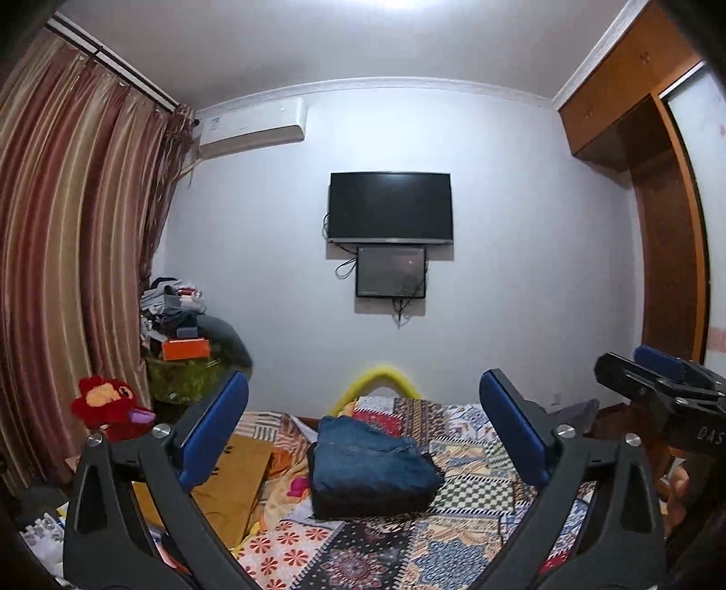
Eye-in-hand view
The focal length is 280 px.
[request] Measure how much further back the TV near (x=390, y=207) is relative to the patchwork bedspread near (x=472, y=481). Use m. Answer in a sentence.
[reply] From the viewpoint, the TV near (x=390, y=207) is farther than the patchwork bedspread near (x=472, y=481) by approximately 1.03 meters.
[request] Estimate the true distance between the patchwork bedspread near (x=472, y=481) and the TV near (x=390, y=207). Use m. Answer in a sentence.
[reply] The direct distance between the patchwork bedspread near (x=472, y=481) and the TV near (x=390, y=207) works out to 1.37 meters.
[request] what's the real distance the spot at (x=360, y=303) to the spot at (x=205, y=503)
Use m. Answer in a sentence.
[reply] A straight line from the spot at (x=360, y=303) to the spot at (x=205, y=503) would be 1.29 meters long.
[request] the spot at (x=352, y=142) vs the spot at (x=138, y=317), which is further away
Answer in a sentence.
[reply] Of the pair the spot at (x=352, y=142) and the spot at (x=138, y=317), the one farther out is the spot at (x=352, y=142).
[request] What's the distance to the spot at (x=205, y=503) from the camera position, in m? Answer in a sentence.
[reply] The camera sees the spot at (x=205, y=503) at a depth of 0.45 meters.
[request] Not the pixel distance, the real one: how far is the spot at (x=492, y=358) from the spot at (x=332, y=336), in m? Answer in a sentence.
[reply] The distance of the spot at (x=492, y=358) from the spot at (x=332, y=336) is about 0.98 meters.
